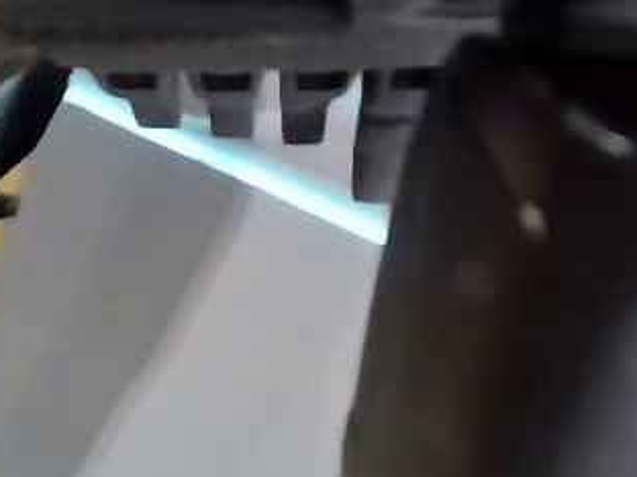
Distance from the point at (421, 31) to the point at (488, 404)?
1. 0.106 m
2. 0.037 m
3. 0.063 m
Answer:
2
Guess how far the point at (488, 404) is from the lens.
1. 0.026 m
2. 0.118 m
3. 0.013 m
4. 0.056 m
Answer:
4
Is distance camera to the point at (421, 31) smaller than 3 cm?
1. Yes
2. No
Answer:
2
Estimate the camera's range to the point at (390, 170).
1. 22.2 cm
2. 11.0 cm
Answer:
2
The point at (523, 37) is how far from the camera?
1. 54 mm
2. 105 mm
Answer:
1
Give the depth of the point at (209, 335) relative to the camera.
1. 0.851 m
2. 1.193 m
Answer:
1
